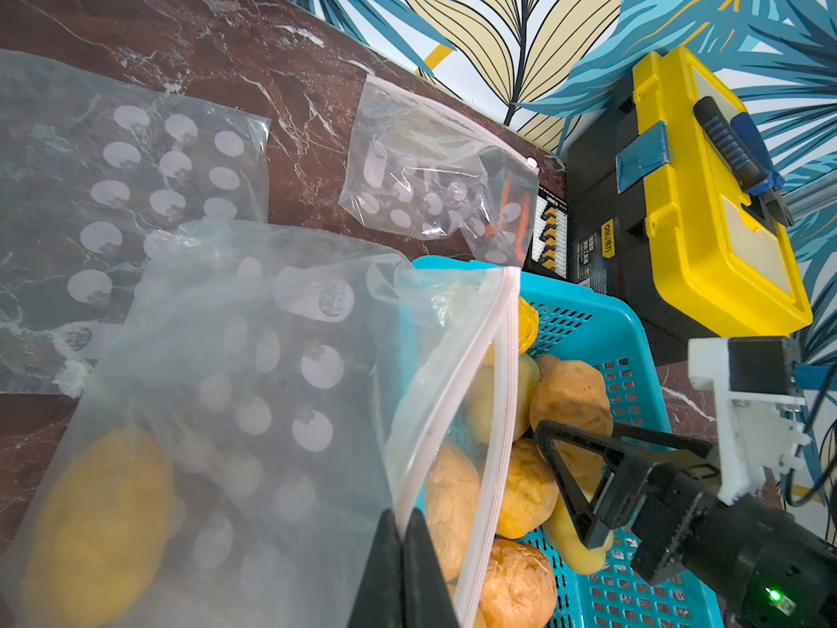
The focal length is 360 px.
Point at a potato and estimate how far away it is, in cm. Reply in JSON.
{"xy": [531, 488], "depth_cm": 29.3}
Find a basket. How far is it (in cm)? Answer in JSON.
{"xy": [610, 606], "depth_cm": 32.0}
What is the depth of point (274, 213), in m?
0.34
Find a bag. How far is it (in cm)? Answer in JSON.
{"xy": [435, 177], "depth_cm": 44.4}
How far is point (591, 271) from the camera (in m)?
0.44
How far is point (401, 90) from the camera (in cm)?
46.4
